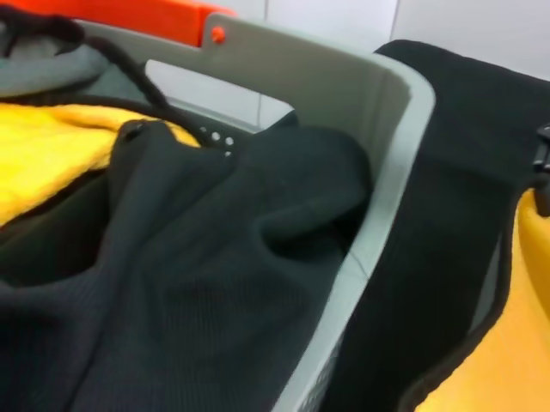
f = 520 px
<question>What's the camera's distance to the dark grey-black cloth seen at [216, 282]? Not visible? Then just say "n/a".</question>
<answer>Approx. 14.4 centimetres</answer>
